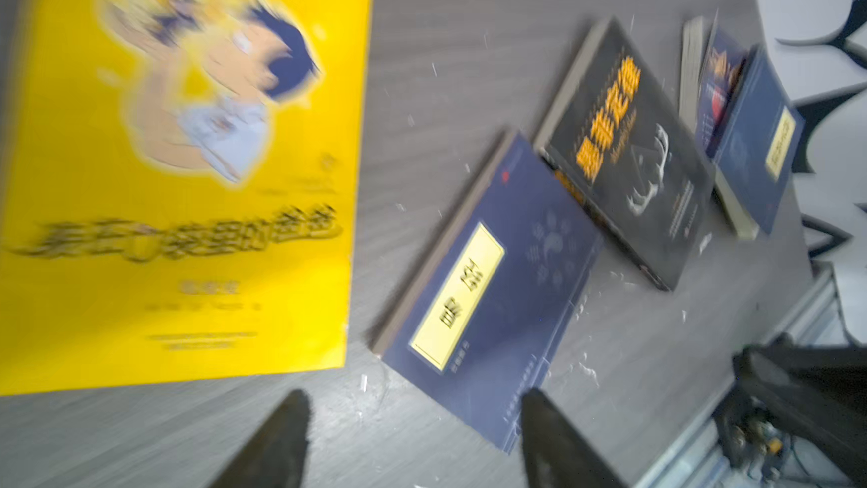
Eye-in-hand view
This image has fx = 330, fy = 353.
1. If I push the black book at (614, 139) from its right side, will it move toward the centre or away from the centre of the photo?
toward the centre
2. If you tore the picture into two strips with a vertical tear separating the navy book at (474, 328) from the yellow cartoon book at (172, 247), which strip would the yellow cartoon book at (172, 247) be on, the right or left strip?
left
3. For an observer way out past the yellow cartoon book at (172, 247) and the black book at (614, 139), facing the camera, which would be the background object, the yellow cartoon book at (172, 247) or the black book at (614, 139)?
the yellow cartoon book
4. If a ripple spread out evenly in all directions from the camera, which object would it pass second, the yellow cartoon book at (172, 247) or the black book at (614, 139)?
the black book
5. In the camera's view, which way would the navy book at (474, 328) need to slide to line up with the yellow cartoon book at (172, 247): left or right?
left
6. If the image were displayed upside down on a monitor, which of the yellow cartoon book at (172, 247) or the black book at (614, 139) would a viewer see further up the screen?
the yellow cartoon book
